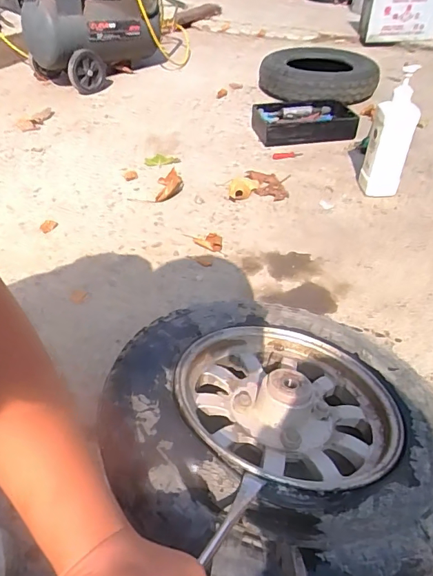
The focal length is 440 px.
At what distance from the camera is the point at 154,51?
6.002 ft

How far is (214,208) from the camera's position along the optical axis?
42.39 inches

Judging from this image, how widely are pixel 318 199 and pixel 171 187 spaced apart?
364mm

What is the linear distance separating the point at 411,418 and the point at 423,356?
0.248m

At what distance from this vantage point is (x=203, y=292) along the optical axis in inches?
34.59

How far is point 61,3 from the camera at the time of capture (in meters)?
1.550

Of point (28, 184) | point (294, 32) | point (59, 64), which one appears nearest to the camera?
point (28, 184)

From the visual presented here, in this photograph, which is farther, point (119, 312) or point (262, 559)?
point (119, 312)

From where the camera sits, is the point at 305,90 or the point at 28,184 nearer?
the point at 28,184

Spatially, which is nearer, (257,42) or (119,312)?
(119,312)

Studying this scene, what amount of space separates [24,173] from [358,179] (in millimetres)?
909

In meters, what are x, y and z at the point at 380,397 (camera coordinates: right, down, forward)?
(0.204, 0.137, 0.544)

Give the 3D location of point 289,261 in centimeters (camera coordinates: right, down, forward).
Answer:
(15.2, -5.5, 92.3)

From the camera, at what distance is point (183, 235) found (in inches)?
39.45

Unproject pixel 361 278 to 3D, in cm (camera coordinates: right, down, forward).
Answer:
(28.5, -1.8, 86.9)

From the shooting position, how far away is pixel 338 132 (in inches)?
50.36

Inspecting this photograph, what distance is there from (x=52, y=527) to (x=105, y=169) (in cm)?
108.8

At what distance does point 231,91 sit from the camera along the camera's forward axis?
5.466 ft

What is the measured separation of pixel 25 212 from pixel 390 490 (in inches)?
40.12

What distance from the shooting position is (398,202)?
1.045 metres

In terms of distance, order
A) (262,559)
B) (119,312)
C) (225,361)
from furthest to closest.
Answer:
1. (119,312)
2. (225,361)
3. (262,559)

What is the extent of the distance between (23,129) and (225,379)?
1.289 meters

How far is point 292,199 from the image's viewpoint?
1082mm
